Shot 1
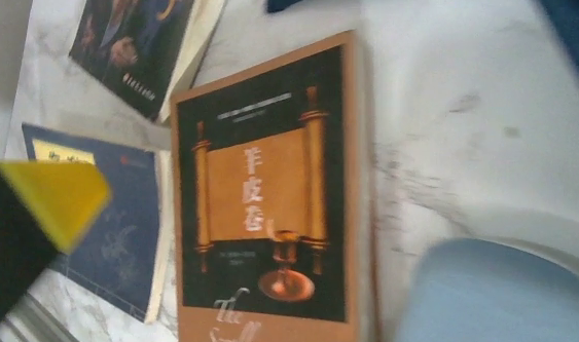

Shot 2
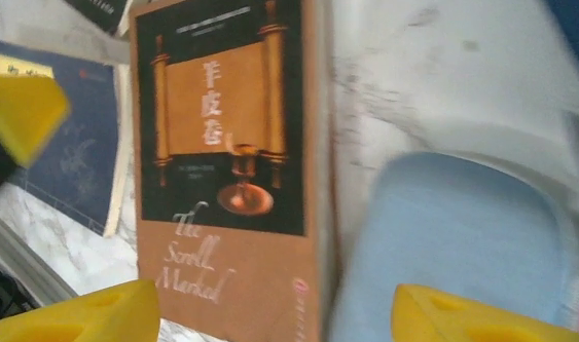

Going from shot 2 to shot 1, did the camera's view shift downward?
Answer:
no
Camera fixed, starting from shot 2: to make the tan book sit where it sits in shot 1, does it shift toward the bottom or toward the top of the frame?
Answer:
toward the bottom
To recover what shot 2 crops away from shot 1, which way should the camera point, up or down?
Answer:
up
